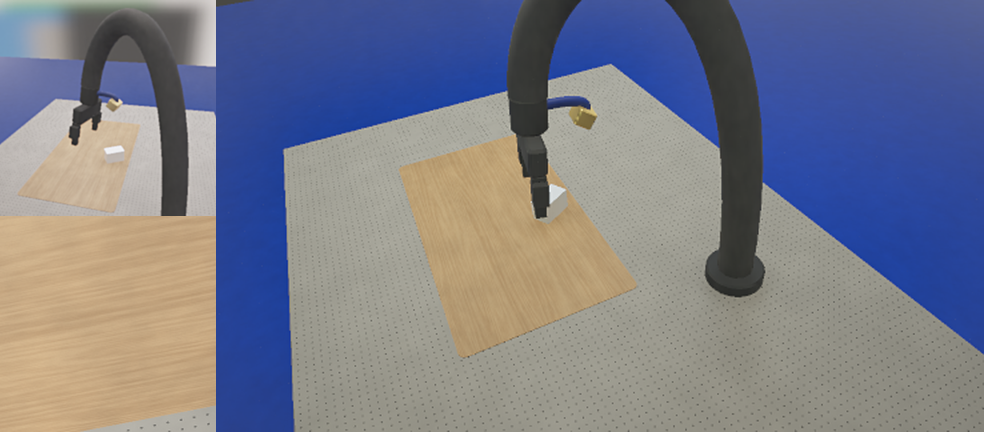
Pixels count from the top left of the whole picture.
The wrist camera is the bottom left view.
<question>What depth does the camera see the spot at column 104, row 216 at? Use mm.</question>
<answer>251 millimetres</answer>
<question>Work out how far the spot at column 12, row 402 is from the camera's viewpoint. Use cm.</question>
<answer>32.0 centimetres</answer>
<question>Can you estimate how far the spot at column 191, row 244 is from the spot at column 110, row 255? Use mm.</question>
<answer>49 millimetres</answer>
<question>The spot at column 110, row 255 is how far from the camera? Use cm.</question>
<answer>26.4 centimetres</answer>
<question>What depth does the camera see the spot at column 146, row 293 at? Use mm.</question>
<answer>281 millimetres</answer>
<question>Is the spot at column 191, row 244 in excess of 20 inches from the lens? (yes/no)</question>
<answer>no</answer>
